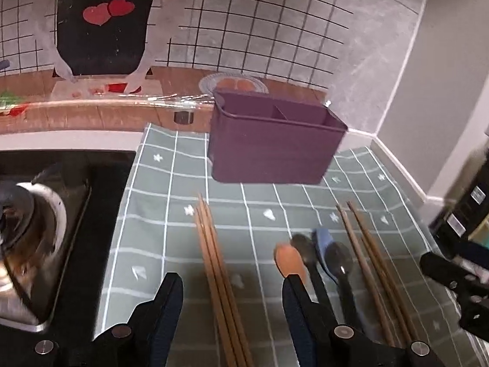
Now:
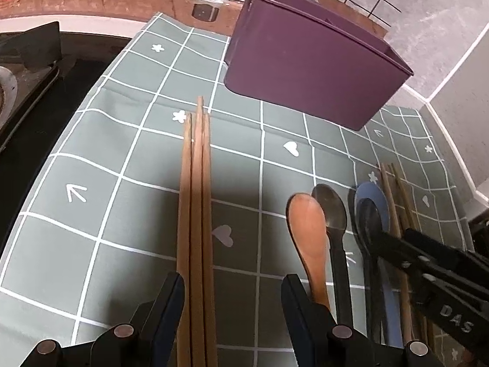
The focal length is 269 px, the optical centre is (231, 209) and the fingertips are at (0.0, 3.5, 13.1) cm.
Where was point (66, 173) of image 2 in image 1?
[127, 262]
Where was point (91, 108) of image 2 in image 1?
[128, 215]
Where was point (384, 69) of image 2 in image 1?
[325, 135]
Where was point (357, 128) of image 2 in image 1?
[317, 182]
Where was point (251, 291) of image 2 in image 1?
[262, 312]
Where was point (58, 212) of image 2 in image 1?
[132, 287]
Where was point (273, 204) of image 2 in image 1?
[264, 255]
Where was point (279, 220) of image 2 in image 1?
[270, 265]
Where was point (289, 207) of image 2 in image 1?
[276, 255]
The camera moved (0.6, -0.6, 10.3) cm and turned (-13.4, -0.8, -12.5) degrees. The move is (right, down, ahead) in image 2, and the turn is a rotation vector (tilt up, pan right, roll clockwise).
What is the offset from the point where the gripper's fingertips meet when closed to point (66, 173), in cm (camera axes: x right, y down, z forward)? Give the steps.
In image 1: (127, 262)
Lens distortion: too large to triangulate
Depth by eye ≈ 14.8 cm
Right of the camera ≈ -10.6 cm
Down from the camera ≈ -2.3 cm
Offset = (right, down, depth) - fingertips = (-10.6, -2.3, 14.8) - (0.0, 3.5, 13.1) = (-10.6, -5.8, 1.7) cm
Between the fingers? no
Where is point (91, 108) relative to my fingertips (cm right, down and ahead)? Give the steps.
In image 1: (128, 215)
Lens distortion: too large to triangulate
Depth by eye ≈ 17.9 cm
Right of the camera ≈ -10.9 cm
Down from the camera ≈ -7.9 cm
Offset = (right, down, depth) - fingertips = (-10.9, -7.9, 17.9) - (0.0, 3.5, 13.1) = (-10.9, -11.4, 4.8) cm
Between the fingers? no
